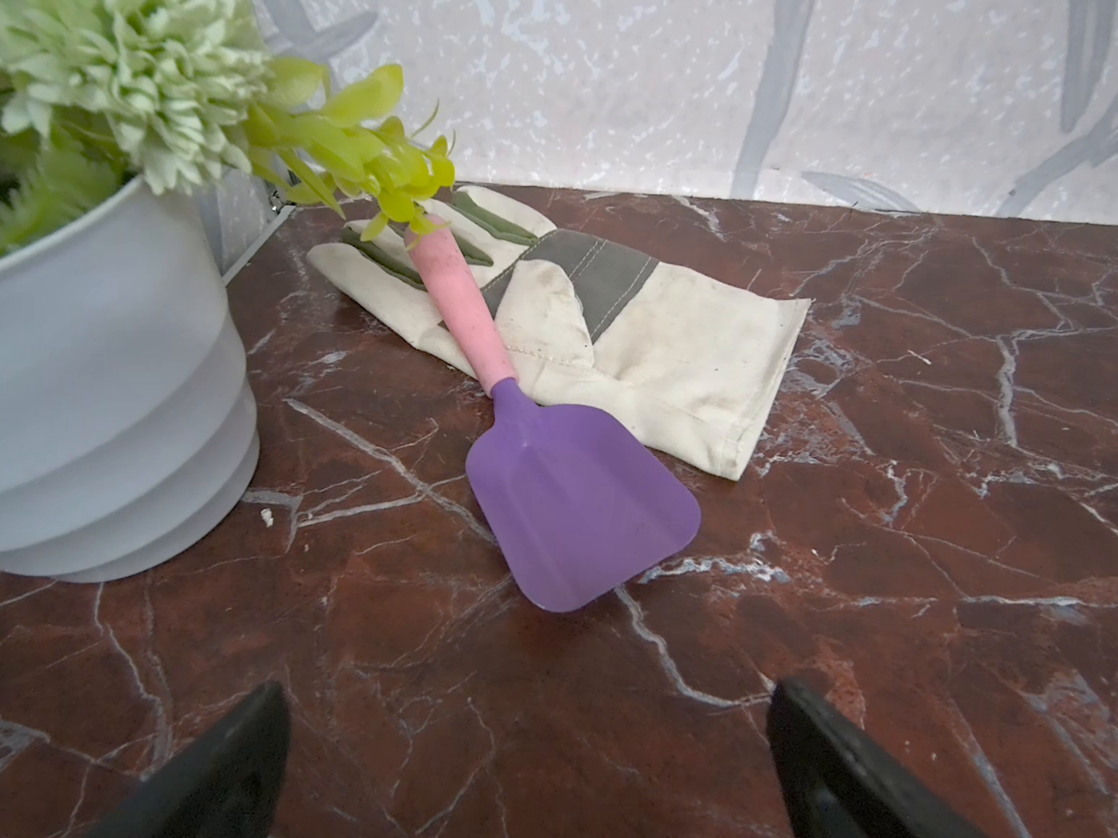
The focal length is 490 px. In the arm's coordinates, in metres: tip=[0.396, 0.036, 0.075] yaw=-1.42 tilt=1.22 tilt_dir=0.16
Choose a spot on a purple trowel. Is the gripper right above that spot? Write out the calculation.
Purple trowel: pixel (578, 504)
Spot straight below the gripper: (528, 784)
Offset right in the picture: about 0.020 m
Offset up in the picture: about 0.080 m
Picture right, in the arm's axes = (cos(yaw), sin(yaw)) = (cos(-1.42), sin(-1.42)) = (0.150, -0.989)
Picture up, in the arm's axes = (-sin(yaw), cos(yaw)) = (0.989, 0.150)
Move = offset right * picture right + offset up * picture up = 0.020 * (0.150, -0.989) + 0.080 * (0.989, 0.150) = (0.082, -0.008) m
Goal = tip + move = (0.396, 0.036) + (0.082, -0.008) = (0.478, 0.028) m
Distance to move = sqrt(0.082^2 + (-0.008)^2) = 0.082 m
Lined up (within 0.02 m)? 0.082 >= 0.02, so no
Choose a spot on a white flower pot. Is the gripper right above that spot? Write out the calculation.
White flower pot: pixel (34, 391)
Spot straight below the gripper: (528, 784)
Offset right in the picture: about -0.115 m
Offset up in the picture: about 0.058 m
Picture right, in the arm's axes = (cos(yaw), sin(yaw)) = (cos(-1.42), sin(-1.42)) = (0.150, -0.989)
Picture up, in the arm's axes = (-sin(yaw), cos(yaw)) = (0.989, 0.150)
Move = offset right * picture right + offset up * picture up = -0.115 * (0.150, -0.989) + 0.058 * (0.989, 0.150) = (0.040, 0.122) m
Goal = tip + move = (0.396, 0.036) + (0.040, 0.122) = (0.436, 0.158) m
Distance to move = sqrt(0.040^2 + 0.122^2) = 0.128 m
Lined up (within 0.02 m)? 0.128 >= 0.02, so no
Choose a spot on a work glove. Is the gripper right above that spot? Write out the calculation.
Work glove: pixel (651, 353)
Spot straight below the gripper: (528, 784)
Offset right in the picture: about 0.064 m
Offset up in the picture: about 0.170 m
Picture right, in the arm's axes = (cos(yaw), sin(yaw)) = (cos(-1.42), sin(-1.42)) = (0.150, -0.989)
Picture up, in the arm's axes = (-sin(yaw), cos(yaw)) = (0.989, 0.150)
Move = offset right * picture right + offset up * picture up = 0.064 * (0.150, -0.989) + 0.170 * (0.989, 0.150) = (0.178, -0.038) m
Goal = tip + move = (0.396, 0.036) + (0.178, -0.038) = (0.574, -0.002) m
Distance to move = sqrt(0.178^2 + (-0.038)^2) = 0.182 m
Lined up (within 0.02 m)? 0.182 >= 0.02, so no
